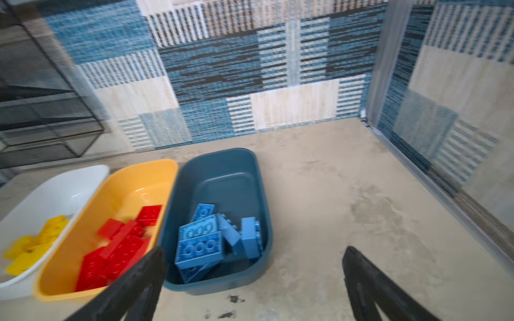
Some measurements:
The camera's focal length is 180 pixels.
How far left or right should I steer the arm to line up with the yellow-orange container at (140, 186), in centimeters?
Left 27.6 centimeters.

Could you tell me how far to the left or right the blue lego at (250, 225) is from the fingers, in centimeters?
Left 0.6 centimeters.

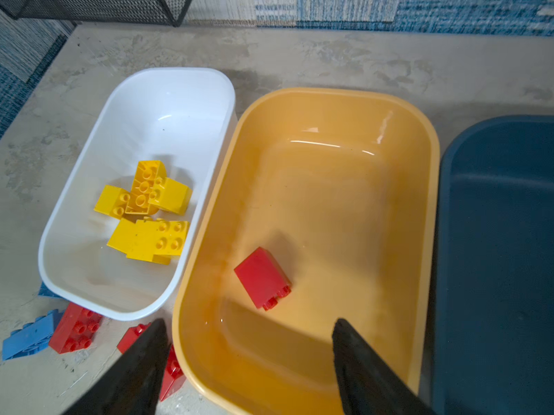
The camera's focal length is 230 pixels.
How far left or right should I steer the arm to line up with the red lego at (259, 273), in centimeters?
Right 0.7 centimeters.

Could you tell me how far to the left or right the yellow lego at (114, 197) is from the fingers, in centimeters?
Left 15.9 centimeters.

